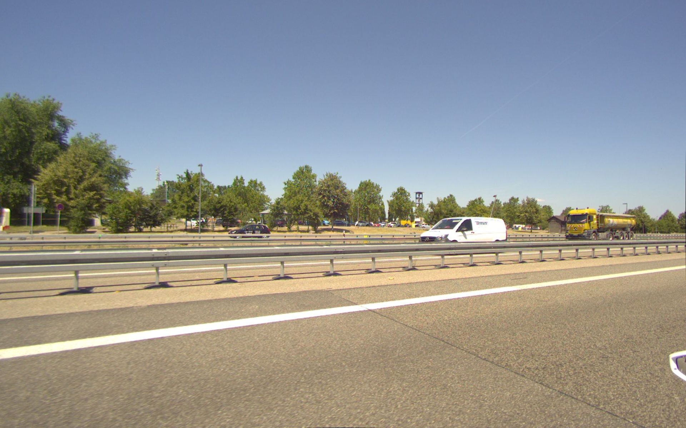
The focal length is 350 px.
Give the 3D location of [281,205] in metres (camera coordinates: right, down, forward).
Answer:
(-8.21, -1.31, 44.84)

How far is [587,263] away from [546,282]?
5.31 m

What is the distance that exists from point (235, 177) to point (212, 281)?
212ft

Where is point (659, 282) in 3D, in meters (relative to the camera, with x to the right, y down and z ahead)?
(7.84, 1.57, 8.78)

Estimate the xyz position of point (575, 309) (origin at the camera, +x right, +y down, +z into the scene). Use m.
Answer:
(3.82, 1.49, 5.84)

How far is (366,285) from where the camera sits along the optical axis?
726 centimetres

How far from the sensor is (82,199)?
116ft

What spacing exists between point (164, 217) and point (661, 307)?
137ft

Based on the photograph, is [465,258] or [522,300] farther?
[465,258]

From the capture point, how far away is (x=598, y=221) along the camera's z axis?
3994 centimetres

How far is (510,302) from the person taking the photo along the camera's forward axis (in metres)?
6.22

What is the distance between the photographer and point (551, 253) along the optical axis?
16061 millimetres

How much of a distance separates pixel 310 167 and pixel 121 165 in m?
35.7

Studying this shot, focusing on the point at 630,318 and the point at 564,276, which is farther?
the point at 564,276

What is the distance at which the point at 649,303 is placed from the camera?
6.50 m

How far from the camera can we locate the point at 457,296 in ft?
21.6

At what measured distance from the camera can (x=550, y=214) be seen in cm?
7724

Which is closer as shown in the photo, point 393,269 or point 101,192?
point 393,269

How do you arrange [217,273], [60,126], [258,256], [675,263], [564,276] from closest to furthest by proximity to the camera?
[258,256] < [217,273] < [564,276] < [675,263] < [60,126]

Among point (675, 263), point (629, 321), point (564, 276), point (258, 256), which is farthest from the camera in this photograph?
point (675, 263)

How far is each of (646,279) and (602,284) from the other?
6.57 feet

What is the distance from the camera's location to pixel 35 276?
25.5ft

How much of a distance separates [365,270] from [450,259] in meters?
4.44
